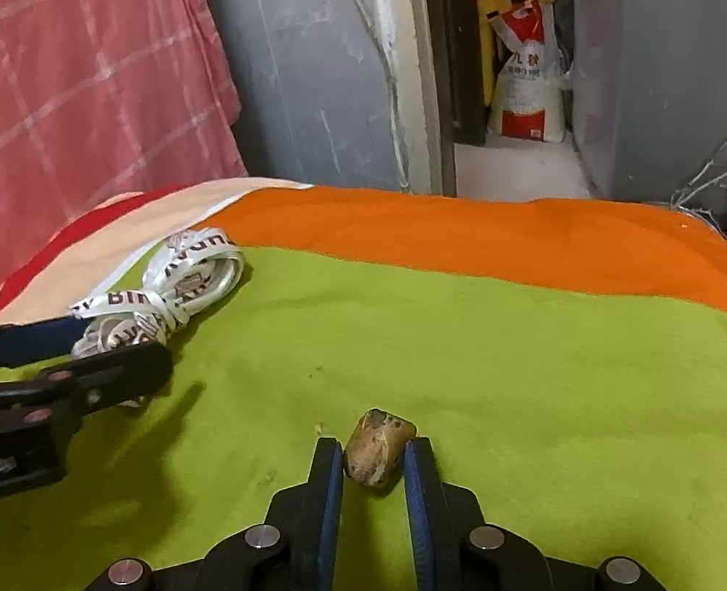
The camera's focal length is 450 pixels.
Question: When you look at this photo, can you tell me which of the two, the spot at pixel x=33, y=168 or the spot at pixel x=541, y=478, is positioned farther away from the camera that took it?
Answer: the spot at pixel x=33, y=168

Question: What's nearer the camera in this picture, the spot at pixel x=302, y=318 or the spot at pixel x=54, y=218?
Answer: the spot at pixel x=302, y=318

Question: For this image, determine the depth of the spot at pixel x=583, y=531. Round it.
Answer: around 10 cm

